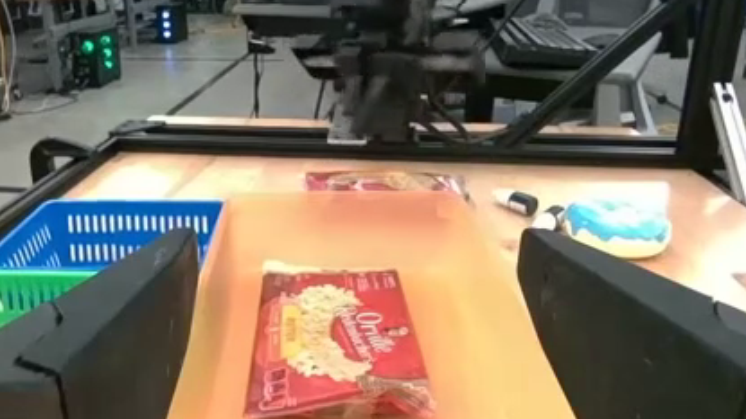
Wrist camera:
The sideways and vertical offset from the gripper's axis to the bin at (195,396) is 2.8 inches left and 7.4 inches down.
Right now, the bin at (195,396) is 10.2 inches from the gripper tips.
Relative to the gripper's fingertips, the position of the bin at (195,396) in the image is lower.
